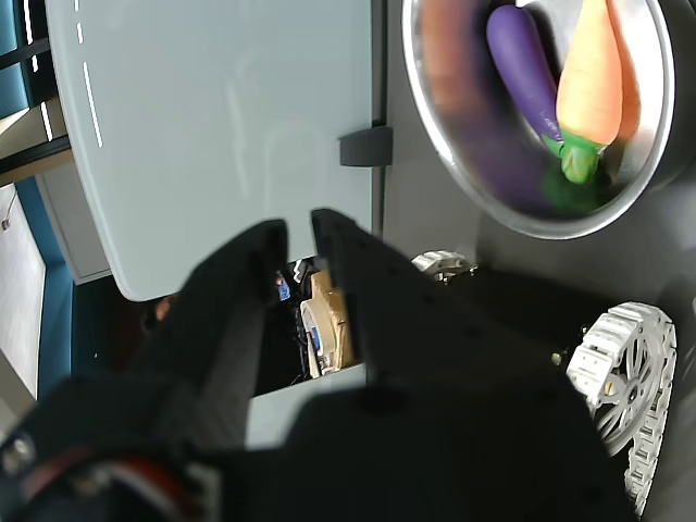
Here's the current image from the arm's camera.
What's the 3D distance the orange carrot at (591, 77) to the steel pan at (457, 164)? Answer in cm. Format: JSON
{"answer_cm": 11.5}
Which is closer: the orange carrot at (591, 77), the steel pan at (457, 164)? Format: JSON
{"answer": "orange carrot"}
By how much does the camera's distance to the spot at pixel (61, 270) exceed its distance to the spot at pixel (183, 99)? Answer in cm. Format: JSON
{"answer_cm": 295.8}
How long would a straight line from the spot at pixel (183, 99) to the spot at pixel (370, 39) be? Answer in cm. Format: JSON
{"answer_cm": 22.8}
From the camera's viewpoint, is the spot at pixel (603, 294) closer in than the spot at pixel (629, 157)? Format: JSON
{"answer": false}
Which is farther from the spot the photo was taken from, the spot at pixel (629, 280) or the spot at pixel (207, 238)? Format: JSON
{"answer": "spot at pixel (207, 238)"}
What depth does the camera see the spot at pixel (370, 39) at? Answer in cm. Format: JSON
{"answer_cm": 50.4}
